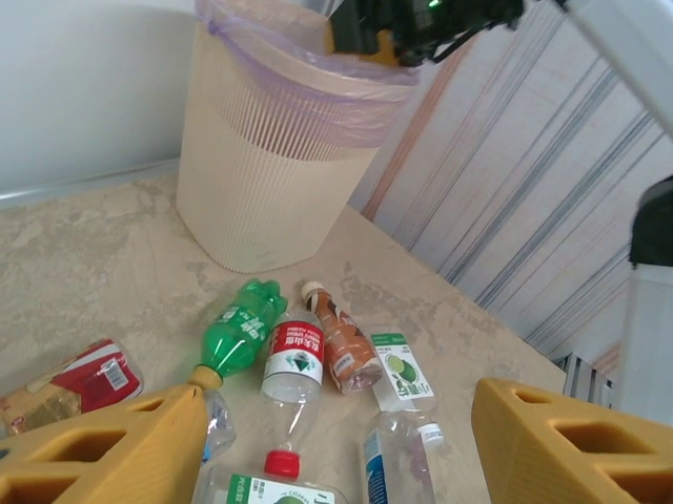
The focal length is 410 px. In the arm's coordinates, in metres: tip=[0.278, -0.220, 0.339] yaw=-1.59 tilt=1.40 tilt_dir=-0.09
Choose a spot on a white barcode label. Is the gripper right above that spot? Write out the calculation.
White barcode label: at (110, 368)
Spot straight below the gripper: below the picture
Gap right in the picture ≈ -0.100 m
Gap up in the picture ≈ 0.157 m
Picture right, in the arm's axes = (cos(yaw), sin(yaw)) = (cos(-1.59), sin(-1.59)) = (-0.019, -1.000)
Picture up, in the arm's axes = (-sin(yaw), cos(yaw)) = (1.000, -0.019)
Move = gap right * picture right + gap up * picture up = -0.100 * (-0.019, -1.000) + 0.157 * (1.000, -0.019) = (0.159, 0.097) m
New position = tip + move = (0.278, -0.220) + (0.159, 0.097) = (0.437, -0.123) m
Length of the move = sqrt(0.159^2 + 0.097^2) = 0.186 m
Lined up (within 0.02 m)? 0.186 >= 0.02, so no
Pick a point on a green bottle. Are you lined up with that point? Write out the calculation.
Green bottle: at (235, 338)
Spot straight below the gripper: below the picture
Gap right in the picture ≈ -0.006 m
Gap up in the picture ≈ 0.230 m
Picture right, in the arm's axes = (cos(yaw), sin(yaw)) = (cos(-1.59), sin(-1.59)) = (-0.019, -1.000)
Picture up, in the arm's axes = (-sin(yaw), cos(yaw)) = (1.000, -0.019)
Move = gap right * picture right + gap up * picture up = -0.006 * (-0.019, -1.000) + 0.230 * (1.000, -0.019) = (0.230, 0.002) m
New position = tip + move = (0.278, -0.220) + (0.230, 0.002) = (0.508, -0.218) m
Length of the move = sqrt(0.230^2 + 0.002^2) = 0.230 m
Lined up (within 0.02 m)? 0.230 >= 0.02, so no
